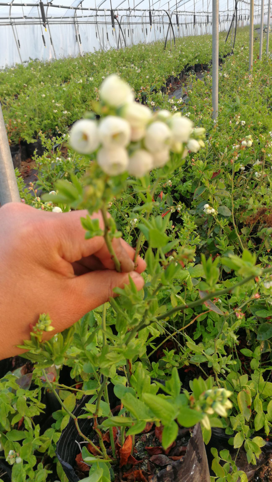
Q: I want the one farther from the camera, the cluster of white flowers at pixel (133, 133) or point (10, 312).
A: point (10, 312)
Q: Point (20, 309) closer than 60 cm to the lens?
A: yes
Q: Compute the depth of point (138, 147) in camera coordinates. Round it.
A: 22 cm
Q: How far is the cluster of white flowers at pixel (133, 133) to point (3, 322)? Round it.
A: 18 cm
